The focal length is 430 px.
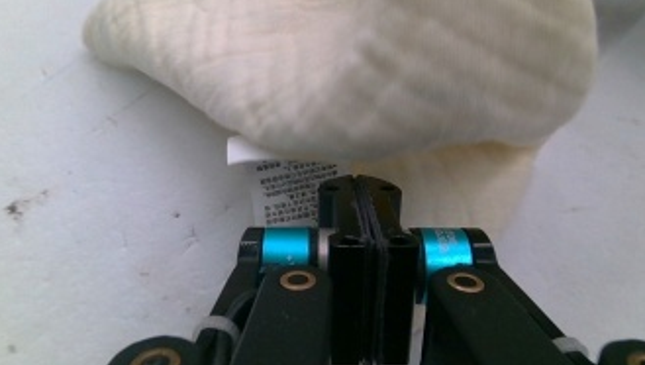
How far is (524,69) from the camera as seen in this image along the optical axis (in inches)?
4.09

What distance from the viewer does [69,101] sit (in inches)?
6.13

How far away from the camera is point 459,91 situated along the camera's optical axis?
0.343 feet

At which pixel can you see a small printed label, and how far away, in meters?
[285, 187], 0.120 meters

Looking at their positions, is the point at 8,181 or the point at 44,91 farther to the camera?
the point at 44,91

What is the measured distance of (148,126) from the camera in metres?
0.150

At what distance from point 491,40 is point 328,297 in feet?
0.233

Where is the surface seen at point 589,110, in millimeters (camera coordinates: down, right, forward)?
(-25, 95, 153)

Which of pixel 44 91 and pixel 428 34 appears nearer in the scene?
pixel 428 34

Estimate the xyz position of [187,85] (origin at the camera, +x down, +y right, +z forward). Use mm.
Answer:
(-30, -42, 133)

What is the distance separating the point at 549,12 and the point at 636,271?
0.080 metres

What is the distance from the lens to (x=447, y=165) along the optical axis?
0.460ft

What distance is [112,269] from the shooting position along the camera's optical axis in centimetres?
12.3

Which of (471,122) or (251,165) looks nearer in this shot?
(471,122)

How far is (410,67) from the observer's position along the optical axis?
0.102 m

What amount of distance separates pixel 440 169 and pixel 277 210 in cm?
5.6

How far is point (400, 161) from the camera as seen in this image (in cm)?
13.0
